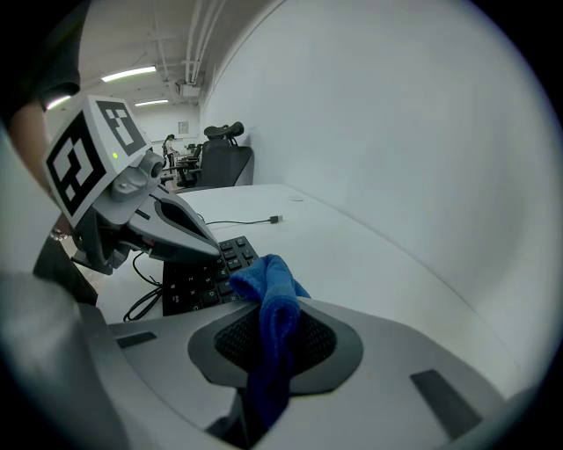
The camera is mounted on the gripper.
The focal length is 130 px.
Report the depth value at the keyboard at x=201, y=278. Approximately 0.137 m
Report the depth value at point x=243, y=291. Approximately 0.103 m
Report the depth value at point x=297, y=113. Approximately 0.457 m
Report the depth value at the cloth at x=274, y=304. Approximately 0.074 m
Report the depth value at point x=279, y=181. Approximately 0.671 m
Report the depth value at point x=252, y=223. Approximately 0.300 m
